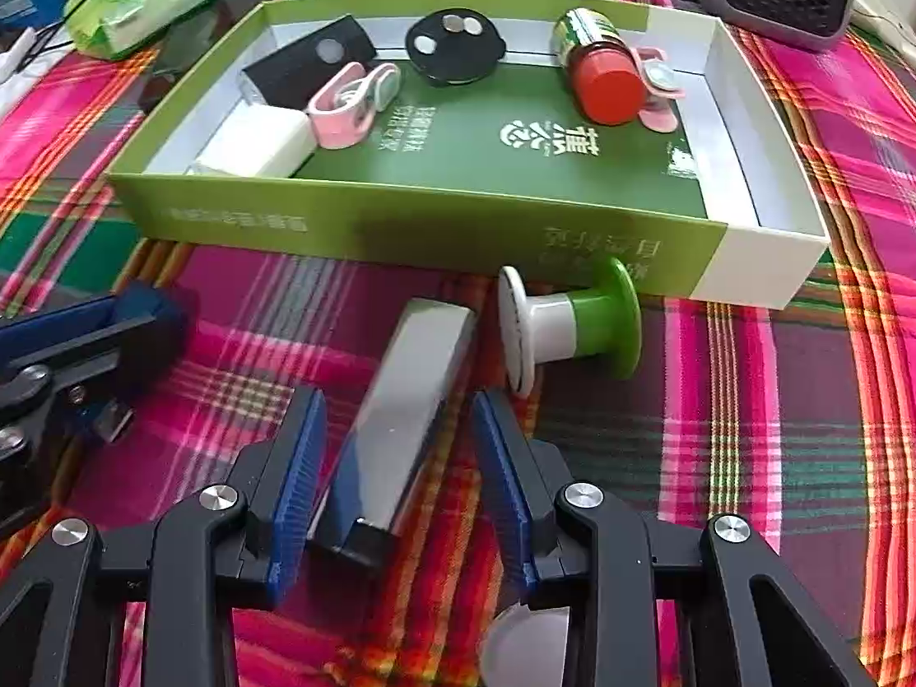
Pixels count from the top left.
Operator: Measured against the green box located at (748, 243), does the silver bar located at (364, 506) sit left or right in the frame?
Robot: Left.
Operator: Image-space vertical direction needed to move the silver bar located at (364, 506) onto the green box located at (748, 243): up or down?
Robot: Up.
Operator: Would the silver bar located at (364, 506) be narrow enough to fit between fingers spread 0.03 m apart? Answer yes or no.
Robot: Yes.
